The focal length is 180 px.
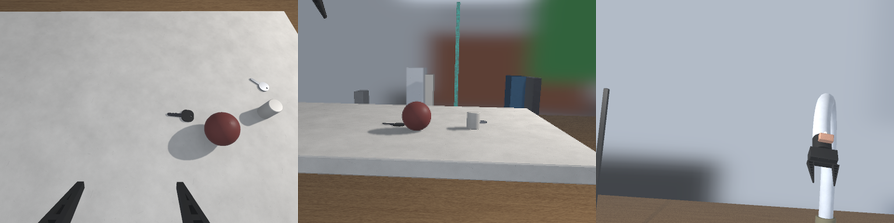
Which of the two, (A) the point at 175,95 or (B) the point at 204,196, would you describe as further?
(A) the point at 175,95

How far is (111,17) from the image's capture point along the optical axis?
0.493m

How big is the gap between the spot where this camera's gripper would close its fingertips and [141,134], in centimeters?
24.4

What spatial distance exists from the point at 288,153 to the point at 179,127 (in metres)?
0.231

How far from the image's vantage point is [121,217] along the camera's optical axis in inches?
11.88

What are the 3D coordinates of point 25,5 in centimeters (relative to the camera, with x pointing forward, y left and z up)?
(150.8, 103.3, 88.9)

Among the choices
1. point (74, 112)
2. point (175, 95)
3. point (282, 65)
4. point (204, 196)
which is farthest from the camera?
point (282, 65)

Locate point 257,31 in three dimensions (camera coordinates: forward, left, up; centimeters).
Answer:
(52.0, -31.2, 23.1)

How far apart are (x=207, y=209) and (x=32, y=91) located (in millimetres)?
417

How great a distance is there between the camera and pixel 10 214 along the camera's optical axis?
0.290m

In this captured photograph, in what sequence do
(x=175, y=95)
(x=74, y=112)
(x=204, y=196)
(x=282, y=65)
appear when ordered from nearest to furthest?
(x=204, y=196) < (x=74, y=112) < (x=175, y=95) < (x=282, y=65)

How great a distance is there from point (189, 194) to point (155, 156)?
9.60 inches

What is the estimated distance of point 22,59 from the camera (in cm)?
41.4

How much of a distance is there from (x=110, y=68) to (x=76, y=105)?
4.59 inches

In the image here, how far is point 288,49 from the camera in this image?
1.641 feet

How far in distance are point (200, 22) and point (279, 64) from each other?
0.241 meters

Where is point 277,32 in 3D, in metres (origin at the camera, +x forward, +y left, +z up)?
(0.526, -0.375, 0.231)

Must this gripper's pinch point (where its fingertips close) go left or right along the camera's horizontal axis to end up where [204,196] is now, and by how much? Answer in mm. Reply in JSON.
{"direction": "right", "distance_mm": 112}

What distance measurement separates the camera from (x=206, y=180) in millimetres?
338

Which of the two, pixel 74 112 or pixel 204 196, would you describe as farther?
pixel 74 112

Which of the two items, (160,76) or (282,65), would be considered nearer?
(160,76)

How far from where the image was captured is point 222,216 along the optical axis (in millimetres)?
315

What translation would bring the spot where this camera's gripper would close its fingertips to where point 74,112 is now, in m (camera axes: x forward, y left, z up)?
(0.252, 0.141, 0.047)

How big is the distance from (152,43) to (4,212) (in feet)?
1.483

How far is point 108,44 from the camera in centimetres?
45.2

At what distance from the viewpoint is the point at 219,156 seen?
359 mm

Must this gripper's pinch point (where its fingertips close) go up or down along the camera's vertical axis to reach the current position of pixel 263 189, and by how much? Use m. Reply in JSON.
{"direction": "down", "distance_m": 0.098}
